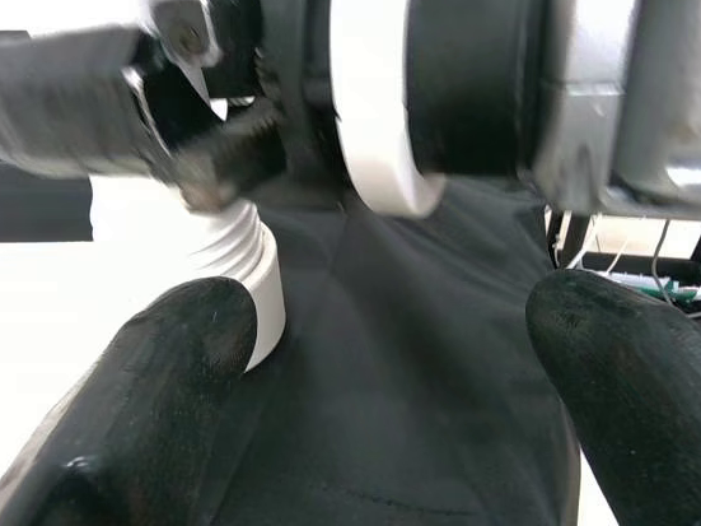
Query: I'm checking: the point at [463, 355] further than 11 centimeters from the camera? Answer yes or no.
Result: yes
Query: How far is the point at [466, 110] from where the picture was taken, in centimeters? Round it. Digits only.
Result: 7
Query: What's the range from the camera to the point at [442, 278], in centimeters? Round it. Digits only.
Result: 21
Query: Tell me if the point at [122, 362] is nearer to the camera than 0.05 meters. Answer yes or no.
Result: no
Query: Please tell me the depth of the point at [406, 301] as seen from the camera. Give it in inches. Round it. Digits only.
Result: 8
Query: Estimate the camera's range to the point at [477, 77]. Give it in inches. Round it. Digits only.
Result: 3
